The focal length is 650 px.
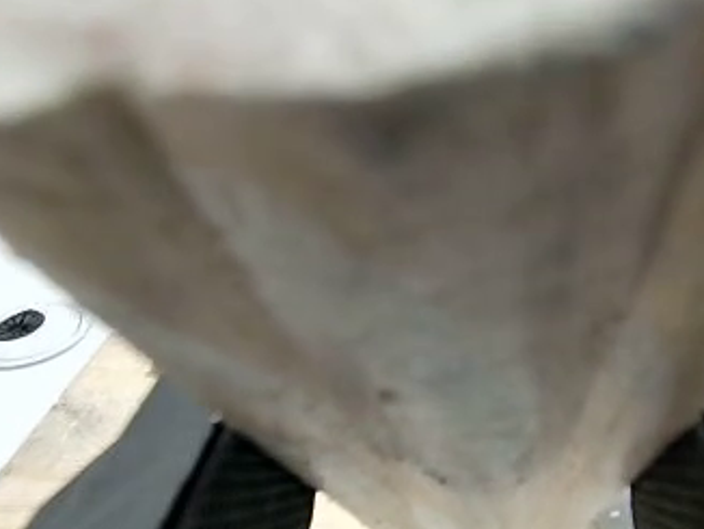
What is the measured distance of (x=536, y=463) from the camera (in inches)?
2.60

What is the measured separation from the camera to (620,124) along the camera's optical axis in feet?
0.118

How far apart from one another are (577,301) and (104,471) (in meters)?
0.046

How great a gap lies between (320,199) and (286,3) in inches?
0.44

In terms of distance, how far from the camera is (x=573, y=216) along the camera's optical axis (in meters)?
0.041

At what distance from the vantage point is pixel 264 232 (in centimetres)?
4.5

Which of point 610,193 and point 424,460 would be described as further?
point 424,460

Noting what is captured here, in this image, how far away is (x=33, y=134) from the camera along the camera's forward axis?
0.133 feet

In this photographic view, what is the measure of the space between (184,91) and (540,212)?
22 millimetres

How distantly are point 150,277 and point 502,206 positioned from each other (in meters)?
0.026

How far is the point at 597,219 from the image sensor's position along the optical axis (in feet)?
0.135

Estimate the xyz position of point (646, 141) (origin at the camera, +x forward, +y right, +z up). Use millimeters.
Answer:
(37, 18, 7)

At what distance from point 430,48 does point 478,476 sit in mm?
49

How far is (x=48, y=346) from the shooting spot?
0.384 metres

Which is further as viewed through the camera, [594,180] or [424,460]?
[424,460]

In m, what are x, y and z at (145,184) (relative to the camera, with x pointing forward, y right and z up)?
(0.043, -0.012, 0.005)

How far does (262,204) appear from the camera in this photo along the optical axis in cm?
4.3

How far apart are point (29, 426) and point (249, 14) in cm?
34.6

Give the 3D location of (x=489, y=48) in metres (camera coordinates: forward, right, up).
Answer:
(0.034, 0.007, 0.011)

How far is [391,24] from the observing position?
1.39 inches

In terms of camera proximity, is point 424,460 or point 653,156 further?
point 424,460
